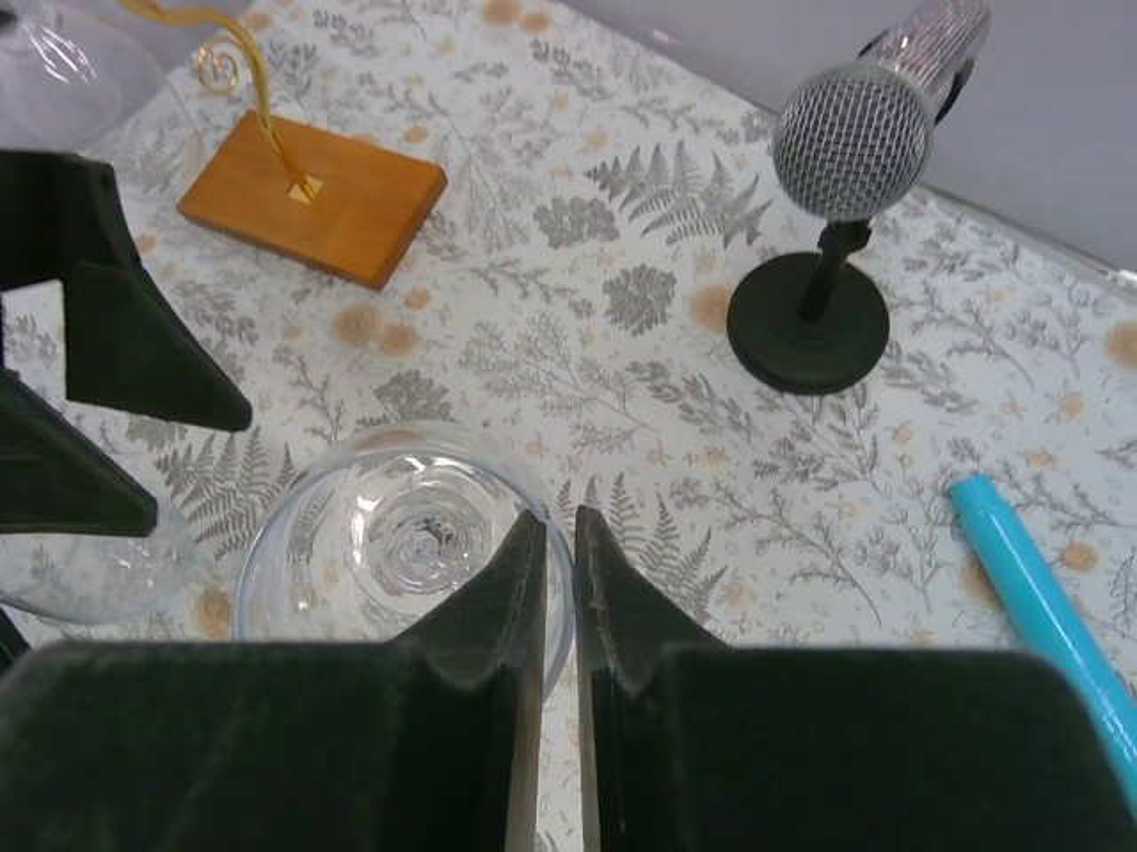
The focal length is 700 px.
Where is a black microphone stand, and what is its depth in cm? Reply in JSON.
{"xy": [807, 318], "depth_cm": 49.9}
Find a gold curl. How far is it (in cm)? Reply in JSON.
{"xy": [251, 52], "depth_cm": 49.7}
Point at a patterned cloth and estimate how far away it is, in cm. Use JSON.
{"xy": [551, 315], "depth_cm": 54.9}
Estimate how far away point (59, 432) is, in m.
0.201
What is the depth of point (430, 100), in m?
0.644
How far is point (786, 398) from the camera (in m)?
0.503
